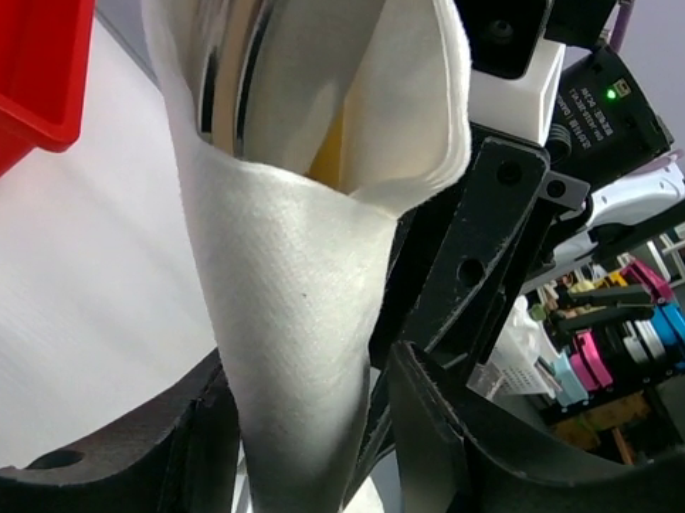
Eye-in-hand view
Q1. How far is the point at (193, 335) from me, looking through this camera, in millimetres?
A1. 483

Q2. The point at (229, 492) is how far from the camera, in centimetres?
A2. 10.2

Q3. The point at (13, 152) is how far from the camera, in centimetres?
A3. 36.2

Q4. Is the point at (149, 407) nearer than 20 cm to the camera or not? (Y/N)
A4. Y

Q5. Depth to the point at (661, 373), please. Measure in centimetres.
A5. 441.0

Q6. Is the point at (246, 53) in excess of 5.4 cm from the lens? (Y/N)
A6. Y

